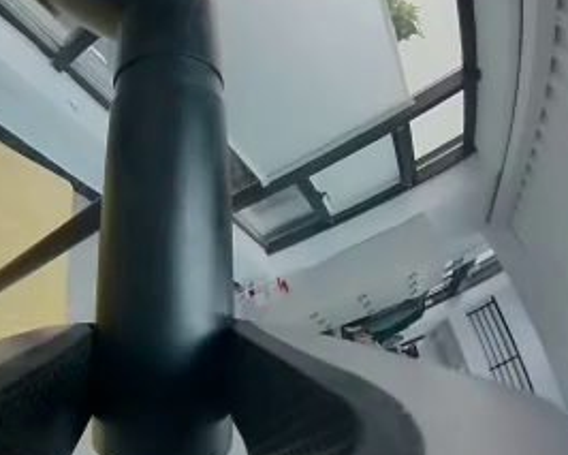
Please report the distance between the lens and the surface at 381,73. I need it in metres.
The surface at 381,73 sits about 1.98 m away.
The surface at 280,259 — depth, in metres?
Close to 3.12 m.
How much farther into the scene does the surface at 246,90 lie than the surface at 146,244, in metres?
1.66 m.
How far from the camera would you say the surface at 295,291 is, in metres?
It's roughly 2.96 m from the lens.
